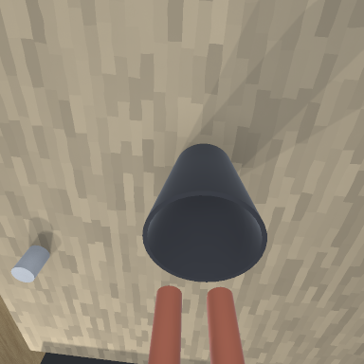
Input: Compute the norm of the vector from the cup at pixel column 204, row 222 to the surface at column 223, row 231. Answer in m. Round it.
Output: 0.02m
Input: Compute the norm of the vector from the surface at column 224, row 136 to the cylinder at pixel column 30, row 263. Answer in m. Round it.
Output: 0.26m
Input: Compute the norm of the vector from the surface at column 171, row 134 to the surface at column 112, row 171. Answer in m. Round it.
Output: 0.07m
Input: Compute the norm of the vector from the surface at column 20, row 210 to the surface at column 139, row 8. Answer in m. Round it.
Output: 0.24m
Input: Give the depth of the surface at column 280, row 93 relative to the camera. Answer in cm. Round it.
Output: 19cm
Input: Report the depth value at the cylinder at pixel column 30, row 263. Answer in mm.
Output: 283mm
